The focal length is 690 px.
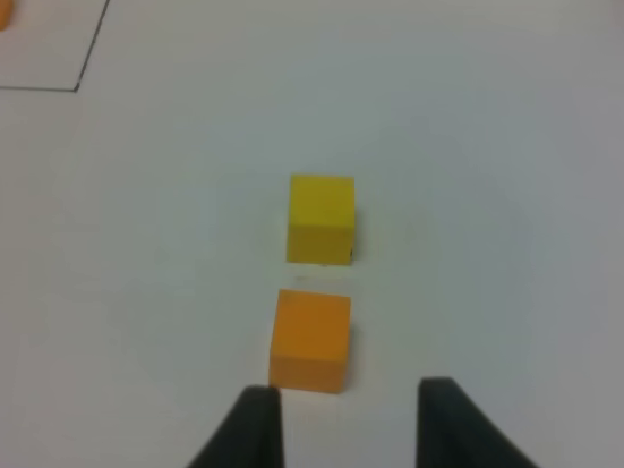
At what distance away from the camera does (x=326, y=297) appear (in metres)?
0.38

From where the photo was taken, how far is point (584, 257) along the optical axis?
0.46m

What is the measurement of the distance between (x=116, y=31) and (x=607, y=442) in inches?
18.77

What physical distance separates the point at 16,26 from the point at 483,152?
1.284 feet

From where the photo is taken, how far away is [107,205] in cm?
46.4

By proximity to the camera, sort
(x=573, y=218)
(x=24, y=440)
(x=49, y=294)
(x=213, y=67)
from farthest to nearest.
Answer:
(x=213, y=67)
(x=573, y=218)
(x=49, y=294)
(x=24, y=440)

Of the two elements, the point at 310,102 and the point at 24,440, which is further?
the point at 310,102

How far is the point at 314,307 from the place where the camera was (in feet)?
1.23

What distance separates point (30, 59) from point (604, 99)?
46.1 centimetres

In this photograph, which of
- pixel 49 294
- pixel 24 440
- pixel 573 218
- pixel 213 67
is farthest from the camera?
pixel 213 67

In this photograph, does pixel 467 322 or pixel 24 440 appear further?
pixel 467 322

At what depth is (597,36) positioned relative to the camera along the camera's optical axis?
61.8 cm

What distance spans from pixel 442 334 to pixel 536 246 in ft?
0.33

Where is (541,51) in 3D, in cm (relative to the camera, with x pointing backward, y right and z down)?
(-60.0, 19.9, -15.7)

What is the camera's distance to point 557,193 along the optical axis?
495mm

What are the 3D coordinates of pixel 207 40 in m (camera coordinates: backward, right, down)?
(-0.584, -0.087, -0.162)

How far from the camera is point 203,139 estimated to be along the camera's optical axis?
1.669 ft

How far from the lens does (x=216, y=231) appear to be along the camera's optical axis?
45.6 centimetres

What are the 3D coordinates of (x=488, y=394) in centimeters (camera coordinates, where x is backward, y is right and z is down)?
(-39.2, 10.1, 9.2)

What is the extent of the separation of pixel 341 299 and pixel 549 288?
150 mm

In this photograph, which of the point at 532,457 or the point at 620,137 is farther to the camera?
the point at 620,137

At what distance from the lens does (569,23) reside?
0.63 m

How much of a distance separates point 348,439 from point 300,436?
0.084 feet
